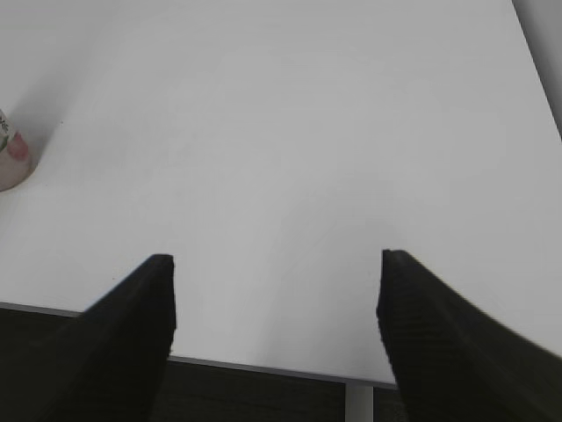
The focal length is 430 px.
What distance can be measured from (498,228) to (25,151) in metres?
0.44

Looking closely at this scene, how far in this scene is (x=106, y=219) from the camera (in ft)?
1.27

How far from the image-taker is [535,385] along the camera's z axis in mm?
62

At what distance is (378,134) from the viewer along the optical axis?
452 mm

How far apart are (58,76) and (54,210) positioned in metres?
0.18

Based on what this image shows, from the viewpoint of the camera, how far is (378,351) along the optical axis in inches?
13.04

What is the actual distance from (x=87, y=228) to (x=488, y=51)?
0.49 meters

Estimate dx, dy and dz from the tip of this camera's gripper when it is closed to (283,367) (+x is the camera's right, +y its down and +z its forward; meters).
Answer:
(0.001, 0.103, 0.202)

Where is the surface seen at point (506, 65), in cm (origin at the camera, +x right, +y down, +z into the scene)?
(26.6, -15.4, 51.7)

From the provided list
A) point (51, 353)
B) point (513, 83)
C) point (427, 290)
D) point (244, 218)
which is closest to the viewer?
point (51, 353)

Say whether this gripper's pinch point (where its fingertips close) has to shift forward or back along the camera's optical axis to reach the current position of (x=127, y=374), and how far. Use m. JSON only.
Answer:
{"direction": "back", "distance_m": 0.035}

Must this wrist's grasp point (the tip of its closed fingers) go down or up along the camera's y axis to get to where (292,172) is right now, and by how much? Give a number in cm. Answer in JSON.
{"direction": "up", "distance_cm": 4.7}

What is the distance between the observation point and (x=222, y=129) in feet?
1.48

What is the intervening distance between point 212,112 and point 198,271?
182 millimetres

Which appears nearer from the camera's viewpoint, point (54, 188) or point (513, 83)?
point (54, 188)

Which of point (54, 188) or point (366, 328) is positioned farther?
point (54, 188)

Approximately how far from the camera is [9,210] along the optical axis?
0.39 meters

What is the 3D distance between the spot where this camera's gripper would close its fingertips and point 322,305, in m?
0.24

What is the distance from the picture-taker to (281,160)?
430mm

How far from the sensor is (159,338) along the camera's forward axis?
105 millimetres

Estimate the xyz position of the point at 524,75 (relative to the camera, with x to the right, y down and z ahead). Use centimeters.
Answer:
(28.3, -14.0, 50.8)

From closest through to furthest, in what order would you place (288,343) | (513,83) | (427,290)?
(427,290)
(288,343)
(513,83)

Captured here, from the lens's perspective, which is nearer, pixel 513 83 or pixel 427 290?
pixel 427 290

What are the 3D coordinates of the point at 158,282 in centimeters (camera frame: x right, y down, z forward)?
(-3.0, 2.1, 10.3)

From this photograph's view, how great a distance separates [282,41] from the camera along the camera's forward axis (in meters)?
0.53

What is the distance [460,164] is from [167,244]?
0.964ft

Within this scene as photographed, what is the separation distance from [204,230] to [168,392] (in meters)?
0.86
